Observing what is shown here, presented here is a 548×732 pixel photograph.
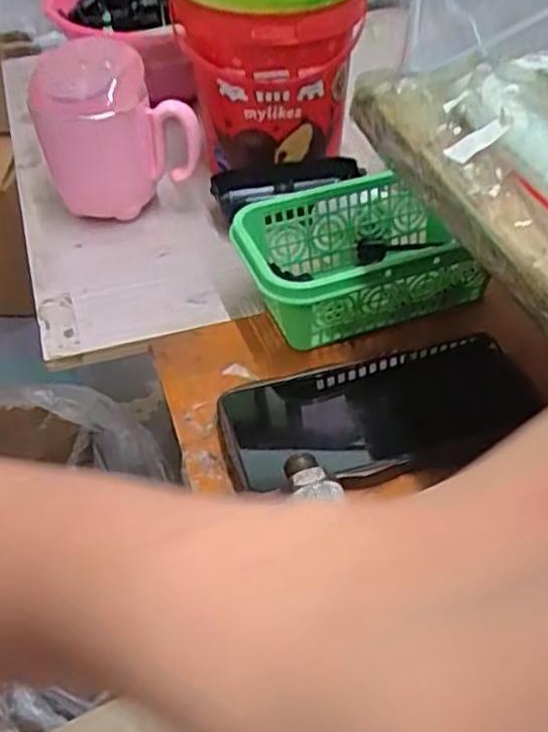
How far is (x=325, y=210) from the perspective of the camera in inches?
17.66

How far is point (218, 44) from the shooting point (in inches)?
19.06

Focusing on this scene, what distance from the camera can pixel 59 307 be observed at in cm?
46.7

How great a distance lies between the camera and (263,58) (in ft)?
1.575

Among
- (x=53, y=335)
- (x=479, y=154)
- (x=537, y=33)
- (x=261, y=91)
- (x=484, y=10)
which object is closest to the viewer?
(x=479, y=154)

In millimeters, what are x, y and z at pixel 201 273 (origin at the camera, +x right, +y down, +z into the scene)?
(-49, -62, 483)

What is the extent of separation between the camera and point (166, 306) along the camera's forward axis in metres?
0.461

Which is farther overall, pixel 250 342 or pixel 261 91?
pixel 261 91

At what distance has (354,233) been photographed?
46.0cm

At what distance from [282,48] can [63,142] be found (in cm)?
16.0

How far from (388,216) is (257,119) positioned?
0.125 meters

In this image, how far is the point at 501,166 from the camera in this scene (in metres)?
0.282

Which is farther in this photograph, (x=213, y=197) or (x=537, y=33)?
(x=213, y=197)

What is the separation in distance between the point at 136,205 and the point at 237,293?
133 millimetres

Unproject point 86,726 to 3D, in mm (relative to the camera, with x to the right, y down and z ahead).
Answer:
(-118, 225, 412)

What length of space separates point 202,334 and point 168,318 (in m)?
0.031

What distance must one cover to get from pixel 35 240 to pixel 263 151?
0.588 ft

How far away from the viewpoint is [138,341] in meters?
0.439

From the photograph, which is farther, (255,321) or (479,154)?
(255,321)

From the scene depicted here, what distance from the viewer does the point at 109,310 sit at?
467 millimetres

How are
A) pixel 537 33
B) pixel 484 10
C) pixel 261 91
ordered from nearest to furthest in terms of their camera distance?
pixel 537 33, pixel 261 91, pixel 484 10

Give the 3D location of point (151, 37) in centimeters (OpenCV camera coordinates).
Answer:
(-9.7, -26.1, 59.7)

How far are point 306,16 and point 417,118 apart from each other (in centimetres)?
18.4
